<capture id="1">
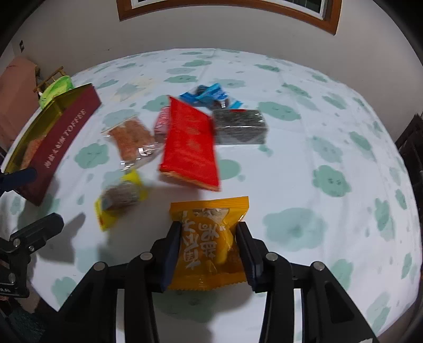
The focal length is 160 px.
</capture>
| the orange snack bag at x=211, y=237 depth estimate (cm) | 9.9 |
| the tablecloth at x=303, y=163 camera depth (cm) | 16.7 |
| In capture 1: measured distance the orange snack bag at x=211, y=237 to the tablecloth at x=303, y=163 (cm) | 14.2 |
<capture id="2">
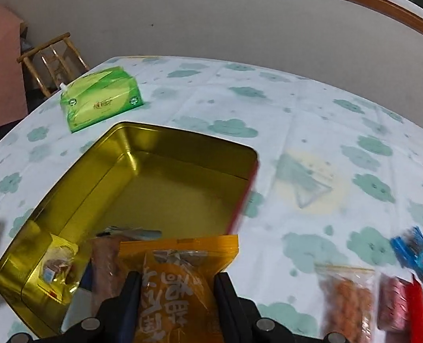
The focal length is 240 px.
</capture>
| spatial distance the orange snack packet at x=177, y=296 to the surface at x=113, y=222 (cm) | 16.8 |
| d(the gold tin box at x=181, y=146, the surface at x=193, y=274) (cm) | 18.7 |
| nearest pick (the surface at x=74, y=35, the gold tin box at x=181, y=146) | gold tin box at x=181, y=146 |
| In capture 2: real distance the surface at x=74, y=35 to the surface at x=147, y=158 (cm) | 167.9 |
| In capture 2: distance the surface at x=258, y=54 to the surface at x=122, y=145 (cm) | 101.7 |
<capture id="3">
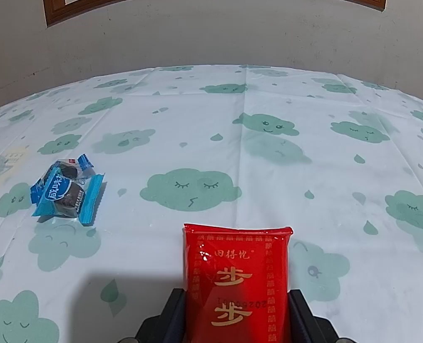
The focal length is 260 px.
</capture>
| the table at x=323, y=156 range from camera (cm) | 21.1 |
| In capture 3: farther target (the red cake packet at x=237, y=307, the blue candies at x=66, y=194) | blue candies |
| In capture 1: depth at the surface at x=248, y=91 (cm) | 24.1 |
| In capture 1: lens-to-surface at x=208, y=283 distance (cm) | 8.7 |
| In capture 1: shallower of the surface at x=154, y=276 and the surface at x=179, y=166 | surface at x=154, y=276 |
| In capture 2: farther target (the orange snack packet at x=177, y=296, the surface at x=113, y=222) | surface at x=113, y=222 |
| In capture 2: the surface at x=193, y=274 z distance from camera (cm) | 10.2 |
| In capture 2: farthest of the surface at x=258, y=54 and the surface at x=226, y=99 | surface at x=258, y=54 |
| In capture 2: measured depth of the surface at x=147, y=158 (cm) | 29.6 |
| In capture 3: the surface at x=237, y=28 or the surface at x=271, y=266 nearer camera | surface at x=271, y=266 |
